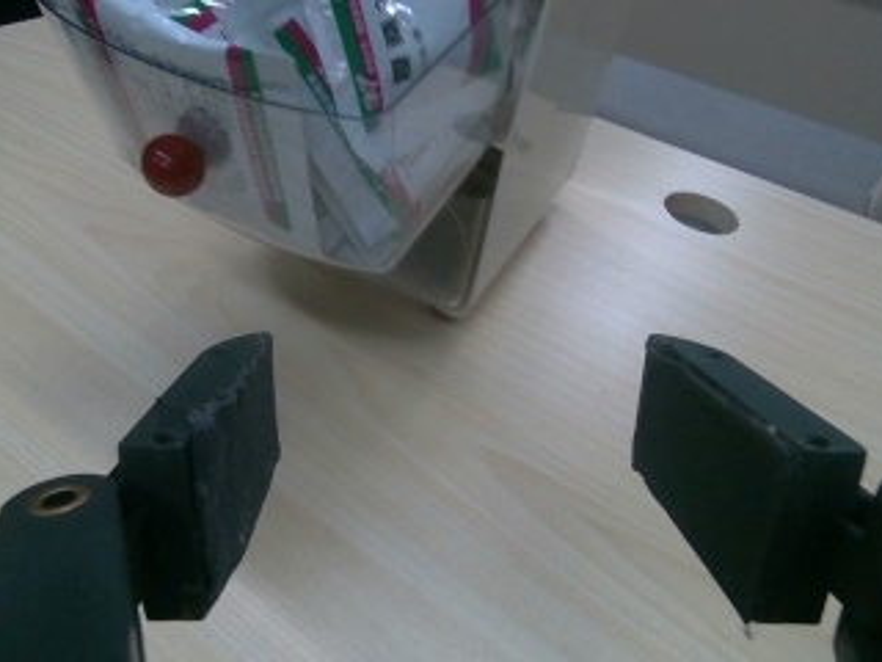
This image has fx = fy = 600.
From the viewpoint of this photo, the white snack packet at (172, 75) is 0.148 m away.
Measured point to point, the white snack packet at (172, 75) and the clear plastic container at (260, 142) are 0.026 m apart.
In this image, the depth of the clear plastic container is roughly 0.153 m.
